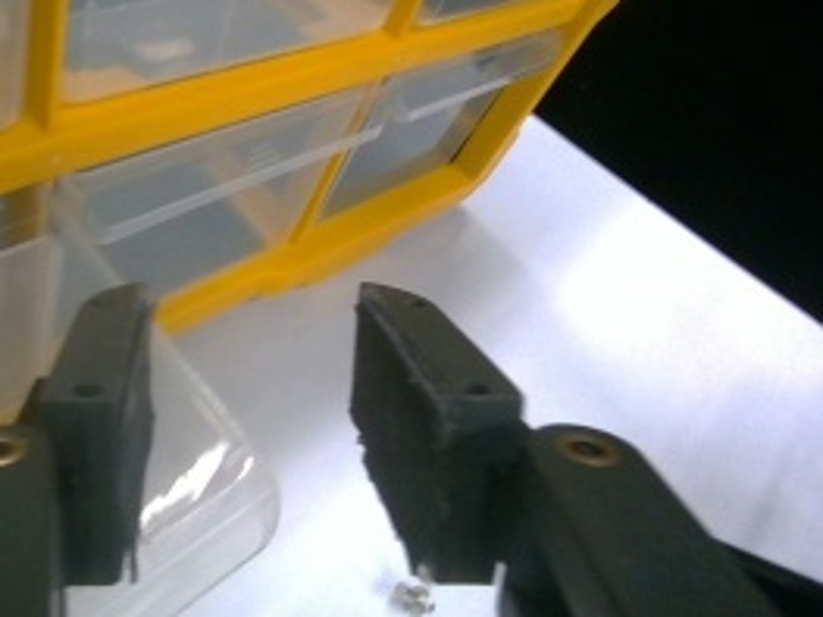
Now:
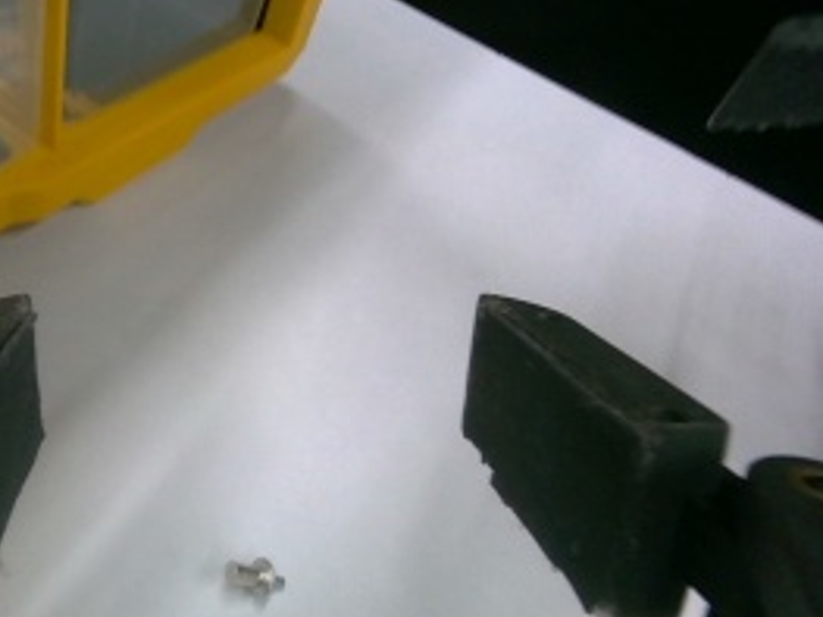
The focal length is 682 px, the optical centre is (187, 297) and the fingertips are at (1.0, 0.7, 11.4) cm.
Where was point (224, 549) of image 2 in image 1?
[394, 572]
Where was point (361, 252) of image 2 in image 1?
[509, 360]
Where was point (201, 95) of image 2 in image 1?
[403, 215]
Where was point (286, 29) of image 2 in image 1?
[475, 166]
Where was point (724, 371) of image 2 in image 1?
[815, 521]
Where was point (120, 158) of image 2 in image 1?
[338, 257]
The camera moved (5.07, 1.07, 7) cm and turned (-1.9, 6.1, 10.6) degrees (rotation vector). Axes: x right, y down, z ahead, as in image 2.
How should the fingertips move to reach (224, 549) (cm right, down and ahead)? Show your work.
Same point in image 1: (394, 572)
Lens distortion: small
Corrected for the turn = (394, 572) rotated by (1.9, -6.1, -10.6) degrees = (358, 504)
Shift in x = 358 − 224 = 134 px
Pixels from centre = 358 − 187 = 171 px
Depth = (focal length × move right − pixels from centre × move ahead) / shift = (682 × 5.07 − 171 × 7) / 134 = (3457.74 − 1197) / 134 = 2260.74 / 134 = 16.9 cm
Right of the camera = (x − centre x) × depth / focal length = (224 − 187) × 16.9 / 682 = 0.9 cm
Down from the camera = (y − centre y) × depth / focal length = (549 − 297) × 16.9 / 682 = 6.2 cm
Offset = (right, down, depth) − fingertips = (0.9, 6.2, 16.9) − (1.0, 0.7, 11.4) = (-0.1, 5.5, 5.5) cm
Would the fingertips close on that exact spot? no
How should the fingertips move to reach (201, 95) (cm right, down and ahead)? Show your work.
Same point in image 1: (403, 215)
Lens distortion: small
Corrected for the turn = (403, 215) rotated by (1.9, -6.1, -10.6) degrees = (307, 163)
Shift in x = 307 − 201 = 106 px
Pixels from centre = 307 − 187 = 120 px
Depth = (focal length × move right − pixels from centre × move ahead) / shift = (682 × 5.07 − 120 × 7) / 106 = (3457.74 − 840) / 106 = 2617.74 / 106 = 24.7 cm
Right of the camera = (x − centre x) × depth / focal length = (201 − 187) × 24.7 / 682 = 0.5 cm
Down from the camera = (y − centre y) × depth / focal length = (95 − 297) × 24.7 / 682 = -7.3 cm
Offset = (right, down, depth) − fingertips = (0.5, -7.3, 24.7) − (1.0, 0.7, 11.4) = (-0.5, -8.0, 13.3) cm
Would the fingertips close on that exact spot? no
